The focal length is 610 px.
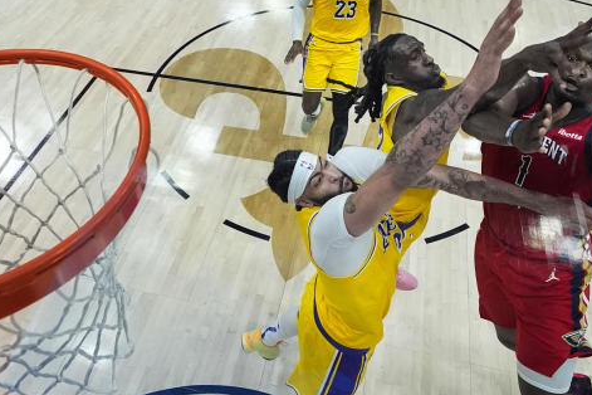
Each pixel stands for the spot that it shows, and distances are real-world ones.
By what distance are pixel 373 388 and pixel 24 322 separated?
5.30 ft

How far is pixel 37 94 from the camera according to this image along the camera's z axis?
477 centimetres

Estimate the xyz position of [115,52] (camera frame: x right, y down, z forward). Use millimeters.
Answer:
(-1539, -1236, 5240)

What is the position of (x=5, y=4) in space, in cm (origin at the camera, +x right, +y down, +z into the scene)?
(-280, -186, 595)

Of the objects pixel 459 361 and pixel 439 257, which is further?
pixel 439 257

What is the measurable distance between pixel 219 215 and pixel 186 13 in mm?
2823

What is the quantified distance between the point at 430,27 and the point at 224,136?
240 centimetres

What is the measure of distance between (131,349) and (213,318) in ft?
1.41

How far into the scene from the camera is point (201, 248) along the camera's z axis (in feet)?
11.7

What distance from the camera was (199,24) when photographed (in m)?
5.66

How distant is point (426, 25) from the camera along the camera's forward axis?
5.61 meters

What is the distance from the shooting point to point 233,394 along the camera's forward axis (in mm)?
2812

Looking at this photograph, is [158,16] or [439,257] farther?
[158,16]

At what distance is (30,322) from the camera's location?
2.77 meters

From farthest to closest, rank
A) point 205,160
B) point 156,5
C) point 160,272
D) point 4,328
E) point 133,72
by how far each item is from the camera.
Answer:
point 156,5 → point 133,72 → point 205,160 → point 160,272 → point 4,328

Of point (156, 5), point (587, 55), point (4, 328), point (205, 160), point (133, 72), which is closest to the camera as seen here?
point (587, 55)

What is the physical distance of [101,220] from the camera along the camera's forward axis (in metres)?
2.10

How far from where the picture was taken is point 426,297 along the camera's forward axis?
332 cm

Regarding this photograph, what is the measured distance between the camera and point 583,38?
1952mm

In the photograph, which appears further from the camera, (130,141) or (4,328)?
(130,141)

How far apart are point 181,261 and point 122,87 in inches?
46.5

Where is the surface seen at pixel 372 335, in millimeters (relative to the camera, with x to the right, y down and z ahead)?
(263, 471, 2096)

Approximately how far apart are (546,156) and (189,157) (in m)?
2.66
